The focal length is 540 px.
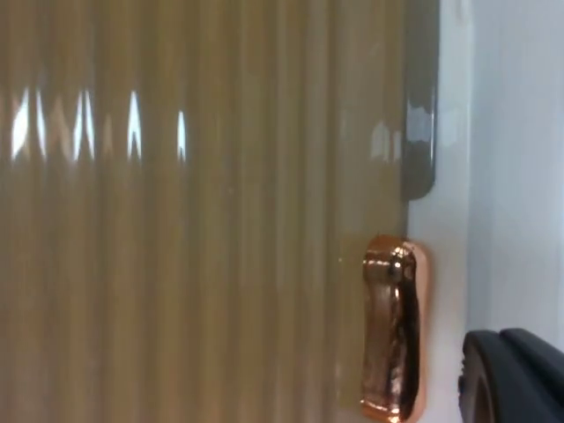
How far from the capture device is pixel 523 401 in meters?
0.087

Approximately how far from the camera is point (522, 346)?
0.108m

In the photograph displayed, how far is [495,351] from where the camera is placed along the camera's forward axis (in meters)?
0.105

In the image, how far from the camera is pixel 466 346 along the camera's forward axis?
11.0 centimetres
